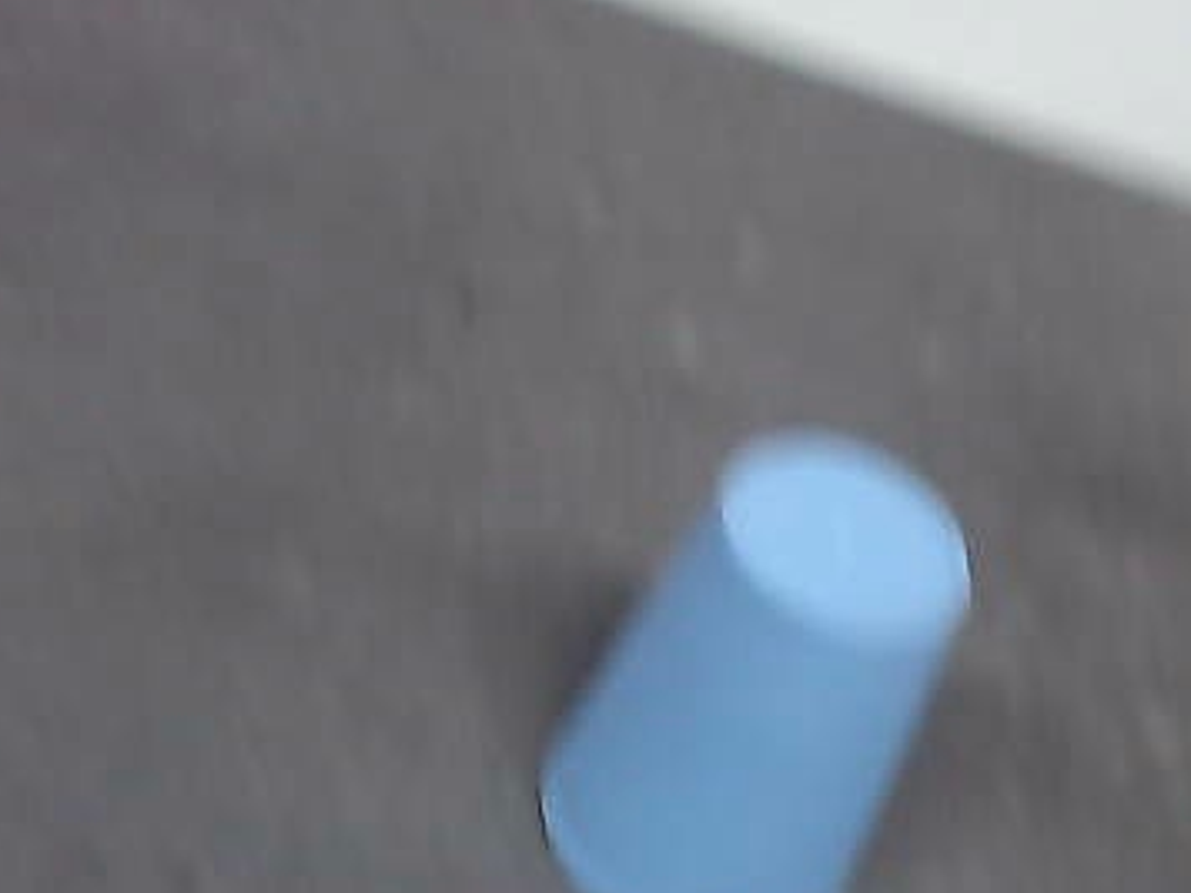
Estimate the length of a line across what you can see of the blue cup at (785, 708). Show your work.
Real span ≈ 7.3 cm
Opposite edges: (617, 635), (902, 759)
Apparent span = √((902 − 617)² + (759 − 635)²) = 311 px
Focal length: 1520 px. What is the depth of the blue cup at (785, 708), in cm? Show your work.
Depth = focal length × real span / apparent span = 1520 × 7.3 / 311 = 35.7 cm
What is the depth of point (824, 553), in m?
0.319
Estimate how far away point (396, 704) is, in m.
0.392
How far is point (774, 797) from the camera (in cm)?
33.7
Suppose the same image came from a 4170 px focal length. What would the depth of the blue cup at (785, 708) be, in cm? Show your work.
Depth = focal length × real span / apparent span = 4170 × 7.3 / 311 = 97.9 cm
